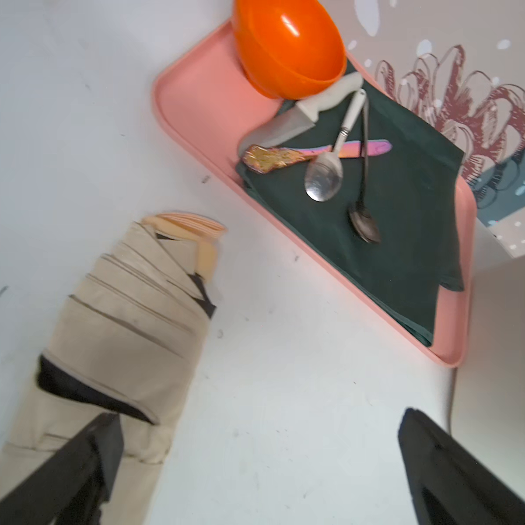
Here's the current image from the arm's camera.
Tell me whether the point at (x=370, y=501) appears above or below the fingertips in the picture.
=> The point at (x=370, y=501) appears below the fingertips in the picture.
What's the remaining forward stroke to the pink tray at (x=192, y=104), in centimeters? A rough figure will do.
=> 22 centimeters in the pointing direction.
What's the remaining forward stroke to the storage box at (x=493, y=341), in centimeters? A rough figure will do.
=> 16 centimeters in the pointing direction.
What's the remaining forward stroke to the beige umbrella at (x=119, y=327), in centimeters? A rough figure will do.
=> 5 centimeters in the pointing direction.
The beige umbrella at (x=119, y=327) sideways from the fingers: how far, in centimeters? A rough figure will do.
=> About 7 centimeters to the left, I think.
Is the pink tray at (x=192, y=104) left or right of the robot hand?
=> Looks like left.
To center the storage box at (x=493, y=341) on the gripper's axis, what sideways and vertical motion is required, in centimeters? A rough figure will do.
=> It's 23 centimeters to the right and 11 centimeters down.
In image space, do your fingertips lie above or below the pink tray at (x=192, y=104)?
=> The fingertips appear below the pink tray at (x=192, y=104) in the image.
